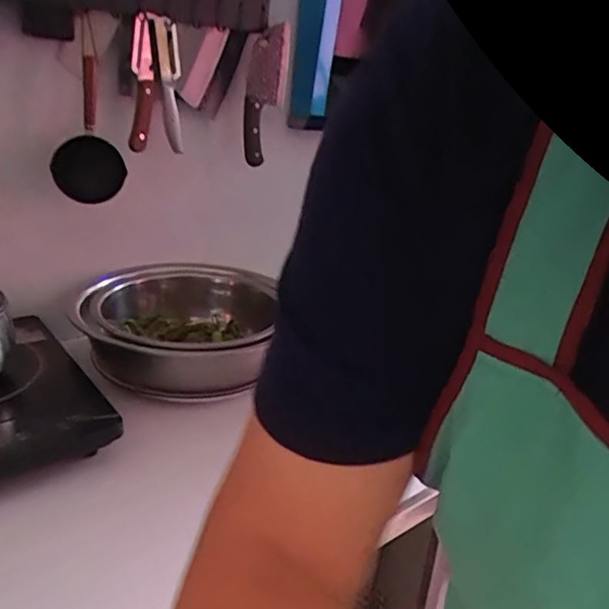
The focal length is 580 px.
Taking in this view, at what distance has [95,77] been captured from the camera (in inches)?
32.06

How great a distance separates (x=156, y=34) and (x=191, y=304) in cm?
42.6

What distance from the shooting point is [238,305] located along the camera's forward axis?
960 mm

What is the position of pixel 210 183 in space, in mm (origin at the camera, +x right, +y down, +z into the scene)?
(-162, -209, 1003)

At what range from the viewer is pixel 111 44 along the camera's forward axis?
85.4 cm

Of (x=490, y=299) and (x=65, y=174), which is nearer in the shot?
(x=490, y=299)

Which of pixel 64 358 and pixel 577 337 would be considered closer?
pixel 577 337

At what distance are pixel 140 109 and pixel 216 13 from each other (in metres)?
0.203

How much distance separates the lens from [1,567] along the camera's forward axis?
66.0 centimetres

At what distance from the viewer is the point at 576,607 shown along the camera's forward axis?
0.179m

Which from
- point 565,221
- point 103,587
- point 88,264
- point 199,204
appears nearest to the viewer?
point 565,221

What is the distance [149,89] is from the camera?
866mm

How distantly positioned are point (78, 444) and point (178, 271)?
42.9 cm

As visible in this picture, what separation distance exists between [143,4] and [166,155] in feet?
0.690

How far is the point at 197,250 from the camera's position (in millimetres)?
1076

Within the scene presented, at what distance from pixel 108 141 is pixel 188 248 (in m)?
0.242

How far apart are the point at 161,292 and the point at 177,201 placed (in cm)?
15.7

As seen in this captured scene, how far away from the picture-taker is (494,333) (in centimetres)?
19.8

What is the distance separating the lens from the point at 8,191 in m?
0.917

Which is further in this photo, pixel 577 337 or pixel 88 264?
pixel 88 264

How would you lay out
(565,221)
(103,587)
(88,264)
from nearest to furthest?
(565,221), (103,587), (88,264)

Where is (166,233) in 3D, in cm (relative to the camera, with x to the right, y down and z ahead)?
(-23.9, -12.3, 100.9)

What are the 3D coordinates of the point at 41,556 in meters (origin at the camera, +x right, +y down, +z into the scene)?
(-0.313, 0.300, 0.692)
